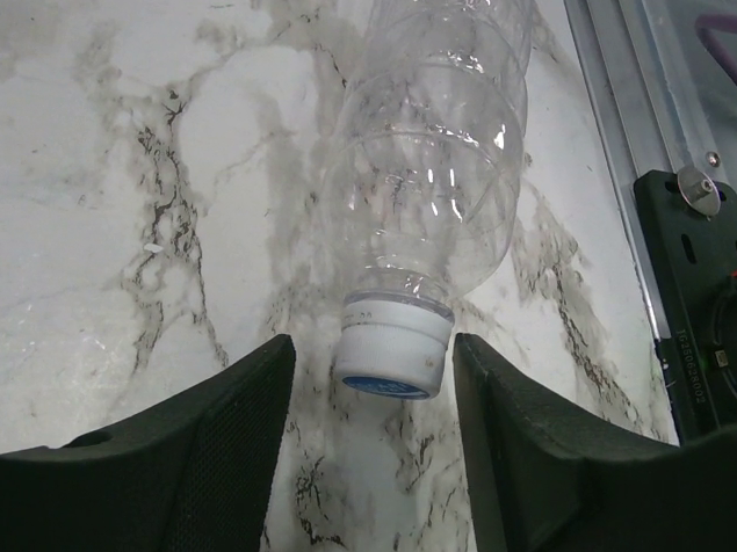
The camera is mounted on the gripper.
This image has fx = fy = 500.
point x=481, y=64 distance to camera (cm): 15.9
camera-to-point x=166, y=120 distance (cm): 18.0
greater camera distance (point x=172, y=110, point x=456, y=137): point x=172, y=110
